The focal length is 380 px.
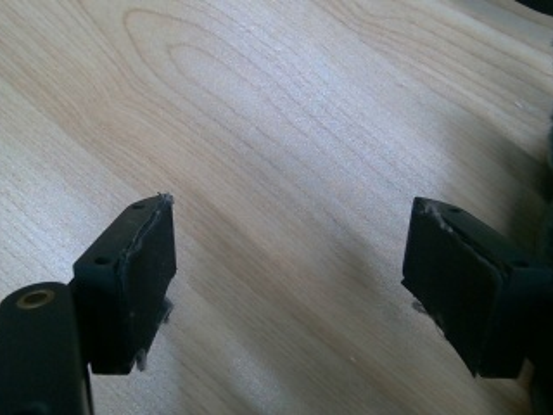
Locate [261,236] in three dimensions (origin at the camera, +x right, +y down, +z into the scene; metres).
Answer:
(-0.005, 0.009, 0.121)

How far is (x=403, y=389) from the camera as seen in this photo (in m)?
0.114

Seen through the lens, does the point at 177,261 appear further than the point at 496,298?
Yes

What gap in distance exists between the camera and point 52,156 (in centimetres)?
12.2

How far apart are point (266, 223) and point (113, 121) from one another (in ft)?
0.207

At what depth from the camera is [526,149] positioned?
130 mm

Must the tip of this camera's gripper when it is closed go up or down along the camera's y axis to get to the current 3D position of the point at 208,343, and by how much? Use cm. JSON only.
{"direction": "down", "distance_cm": 3.5}

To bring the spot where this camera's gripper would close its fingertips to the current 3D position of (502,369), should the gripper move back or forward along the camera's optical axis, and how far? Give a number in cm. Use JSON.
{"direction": "back", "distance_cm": 4.0}

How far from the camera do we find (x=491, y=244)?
0.075m

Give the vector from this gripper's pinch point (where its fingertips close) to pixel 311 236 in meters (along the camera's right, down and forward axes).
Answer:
(0.008, 0.003, 0.009)

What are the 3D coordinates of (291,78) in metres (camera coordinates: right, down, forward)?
(0.005, -0.045, 0.131)

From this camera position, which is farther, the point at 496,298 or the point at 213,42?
the point at 213,42

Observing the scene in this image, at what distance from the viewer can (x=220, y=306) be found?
0.381ft

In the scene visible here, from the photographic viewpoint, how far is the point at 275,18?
135 mm

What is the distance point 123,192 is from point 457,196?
110mm

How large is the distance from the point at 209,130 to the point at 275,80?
29mm

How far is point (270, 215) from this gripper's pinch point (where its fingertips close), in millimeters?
12

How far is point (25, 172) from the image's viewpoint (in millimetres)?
121

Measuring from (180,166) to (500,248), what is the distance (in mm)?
92

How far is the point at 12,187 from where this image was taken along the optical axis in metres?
0.120

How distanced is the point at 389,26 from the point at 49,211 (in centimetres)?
13.4

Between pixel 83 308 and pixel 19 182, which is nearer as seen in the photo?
pixel 83 308

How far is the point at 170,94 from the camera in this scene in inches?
5.04

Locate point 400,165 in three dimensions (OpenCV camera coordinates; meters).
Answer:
(0.041, -0.014, 0.127)
